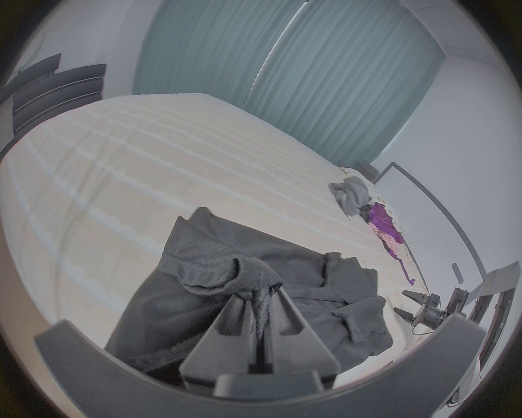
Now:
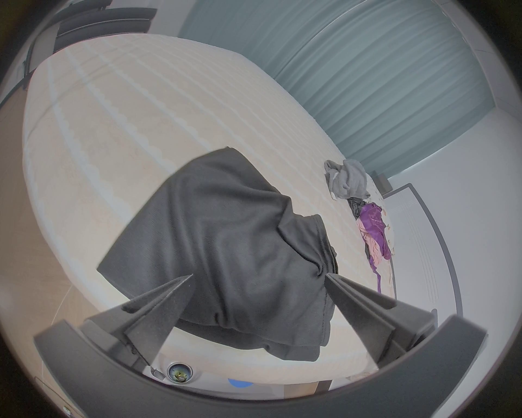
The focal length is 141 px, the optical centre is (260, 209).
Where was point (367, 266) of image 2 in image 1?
[390, 259]
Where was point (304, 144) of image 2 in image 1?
[310, 178]
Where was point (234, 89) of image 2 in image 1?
[239, 149]
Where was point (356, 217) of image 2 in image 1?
[368, 222]
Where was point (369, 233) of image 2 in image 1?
[382, 231]
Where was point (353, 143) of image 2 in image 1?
[331, 143]
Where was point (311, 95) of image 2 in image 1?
[281, 113]
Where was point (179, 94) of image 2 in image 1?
[211, 188]
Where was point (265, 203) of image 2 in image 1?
[335, 270]
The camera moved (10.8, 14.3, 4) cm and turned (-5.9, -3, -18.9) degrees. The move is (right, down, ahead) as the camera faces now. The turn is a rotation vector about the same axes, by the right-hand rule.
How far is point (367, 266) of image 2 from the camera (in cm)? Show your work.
Match in image 1: (390, 259)
Lens distortion: too large to triangulate
Depth: about 43.4 cm
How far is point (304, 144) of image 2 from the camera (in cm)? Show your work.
Match in image 1: (310, 178)
Lens distortion: too large to triangulate
Depth: about 49.0 cm
